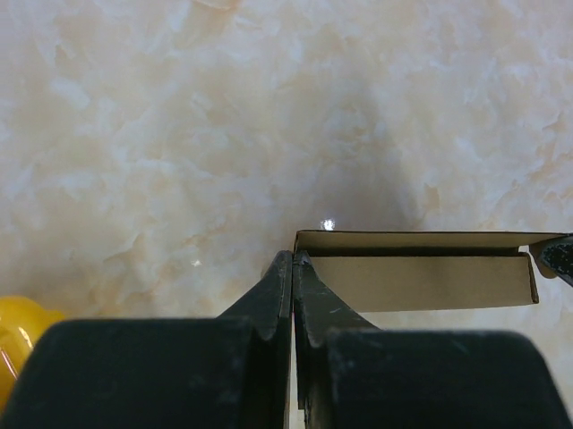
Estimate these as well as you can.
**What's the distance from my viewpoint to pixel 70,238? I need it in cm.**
About 21.2 centimeters from the camera.

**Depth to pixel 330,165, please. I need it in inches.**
Pixel 330,165 sits about 9.8 inches away.

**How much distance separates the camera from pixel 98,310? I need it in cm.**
That's 21.2 centimeters.

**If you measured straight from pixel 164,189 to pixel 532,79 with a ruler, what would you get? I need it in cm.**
The distance is about 31.1 centimeters.

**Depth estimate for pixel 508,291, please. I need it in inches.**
6.7 inches or so.

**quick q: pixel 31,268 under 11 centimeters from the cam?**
no

